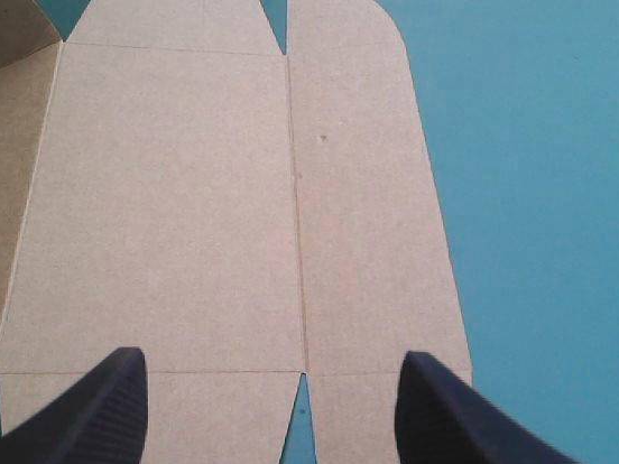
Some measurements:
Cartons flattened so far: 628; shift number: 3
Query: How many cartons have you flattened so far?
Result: 628 cartons
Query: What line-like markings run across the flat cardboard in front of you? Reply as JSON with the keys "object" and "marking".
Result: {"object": "cardboard", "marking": "straight fold creases"}
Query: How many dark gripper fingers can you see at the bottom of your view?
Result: There are two dark gripper fingers in view.
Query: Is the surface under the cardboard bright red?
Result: No, the surface under the cardboard is teal-blue.
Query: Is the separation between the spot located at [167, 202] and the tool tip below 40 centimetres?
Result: Yes.
